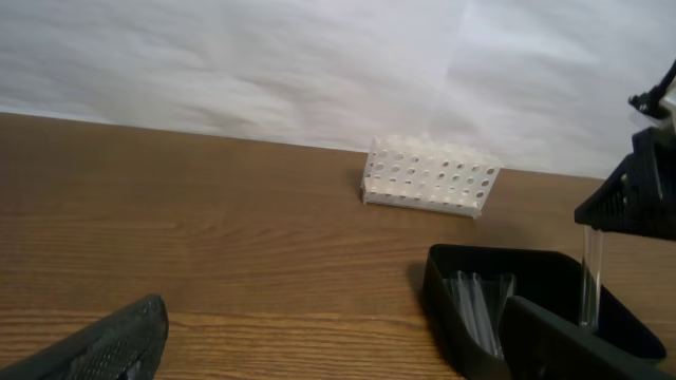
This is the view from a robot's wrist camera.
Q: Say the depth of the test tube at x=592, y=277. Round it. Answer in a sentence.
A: Along the camera's viewing axis, the test tube at x=592, y=277 is 33 cm out.
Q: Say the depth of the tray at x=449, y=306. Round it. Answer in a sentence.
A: Along the camera's viewing axis, the tray at x=449, y=306 is 31 cm out.
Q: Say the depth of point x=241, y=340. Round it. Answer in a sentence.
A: Along the camera's viewing axis, point x=241, y=340 is 28 cm out.
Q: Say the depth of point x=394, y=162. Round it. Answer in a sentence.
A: Along the camera's viewing axis, point x=394, y=162 is 48 cm out.
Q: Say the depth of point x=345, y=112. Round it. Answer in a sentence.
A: Along the camera's viewing axis, point x=345, y=112 is 62 cm out.
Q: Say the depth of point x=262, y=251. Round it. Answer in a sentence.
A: Along the camera's viewing axis, point x=262, y=251 is 38 cm out.
